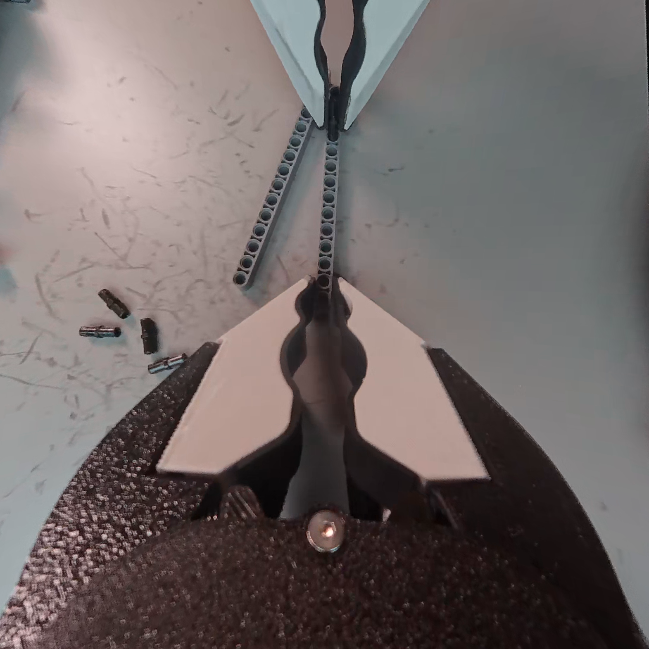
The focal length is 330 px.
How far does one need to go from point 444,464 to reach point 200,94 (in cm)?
20.1

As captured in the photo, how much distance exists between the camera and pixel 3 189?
0.163m

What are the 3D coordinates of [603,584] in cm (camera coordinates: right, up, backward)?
(4.1, -3.9, -5.1)

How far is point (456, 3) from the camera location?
0.176m

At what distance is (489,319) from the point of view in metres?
0.151

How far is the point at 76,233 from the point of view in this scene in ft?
0.524

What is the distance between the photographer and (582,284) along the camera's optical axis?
153 mm

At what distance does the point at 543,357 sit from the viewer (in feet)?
0.486

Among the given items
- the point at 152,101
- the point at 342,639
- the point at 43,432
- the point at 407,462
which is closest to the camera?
the point at 342,639

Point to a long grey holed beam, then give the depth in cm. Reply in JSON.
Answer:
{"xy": [328, 198], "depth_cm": 15.9}

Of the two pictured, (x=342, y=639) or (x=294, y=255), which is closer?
(x=342, y=639)

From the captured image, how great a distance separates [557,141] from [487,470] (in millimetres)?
176

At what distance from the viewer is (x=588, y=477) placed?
14.0cm

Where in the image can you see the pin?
(333, 108)

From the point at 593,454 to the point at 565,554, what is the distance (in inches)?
4.60

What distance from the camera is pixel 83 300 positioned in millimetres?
155

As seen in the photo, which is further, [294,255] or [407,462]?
[294,255]

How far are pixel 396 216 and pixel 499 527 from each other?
0.134m

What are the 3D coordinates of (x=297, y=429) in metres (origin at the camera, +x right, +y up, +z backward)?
(-0.006, -0.023, -0.075)
